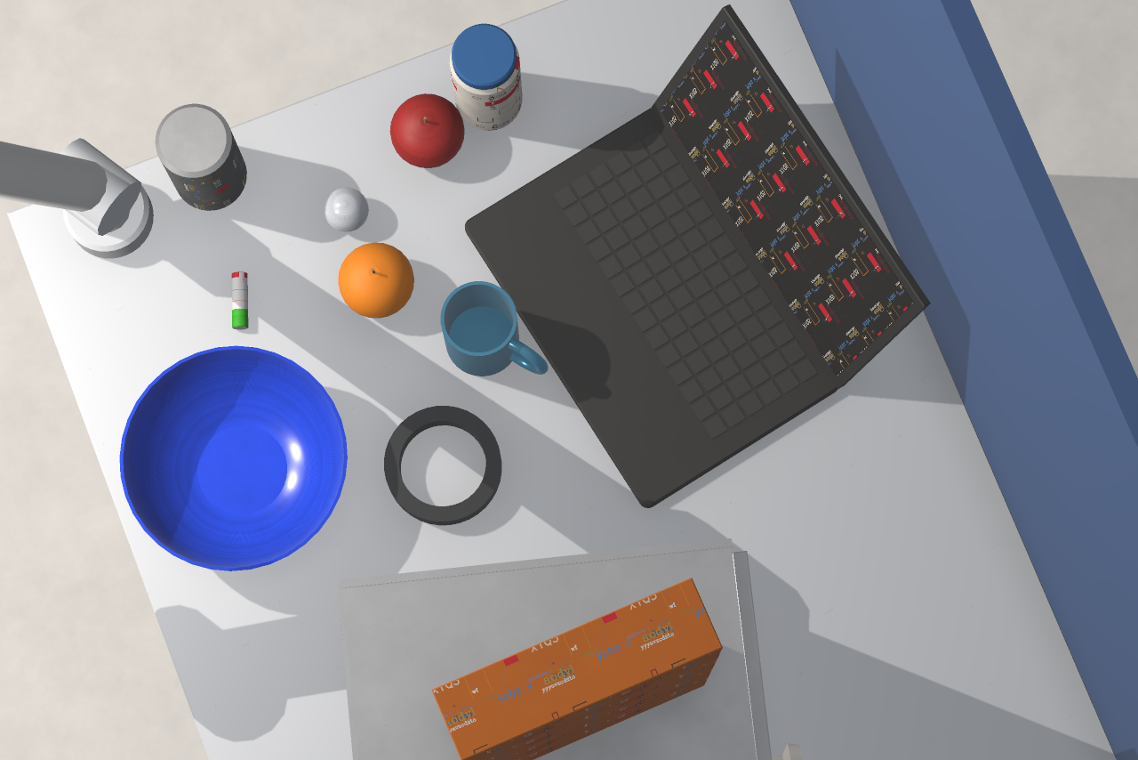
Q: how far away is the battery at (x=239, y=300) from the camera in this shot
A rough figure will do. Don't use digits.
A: two hundred fifty-three centimetres
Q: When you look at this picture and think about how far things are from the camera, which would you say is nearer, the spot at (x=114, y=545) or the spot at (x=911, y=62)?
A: the spot at (x=911, y=62)
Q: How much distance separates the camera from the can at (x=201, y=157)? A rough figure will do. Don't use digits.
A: two hundred forty-four centimetres
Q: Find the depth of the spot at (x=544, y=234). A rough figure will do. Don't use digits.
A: two hundred fifty-four centimetres
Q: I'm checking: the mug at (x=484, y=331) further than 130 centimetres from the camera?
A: yes
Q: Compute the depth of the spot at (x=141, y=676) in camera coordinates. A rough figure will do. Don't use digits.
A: three hundred thirty-five centimetres
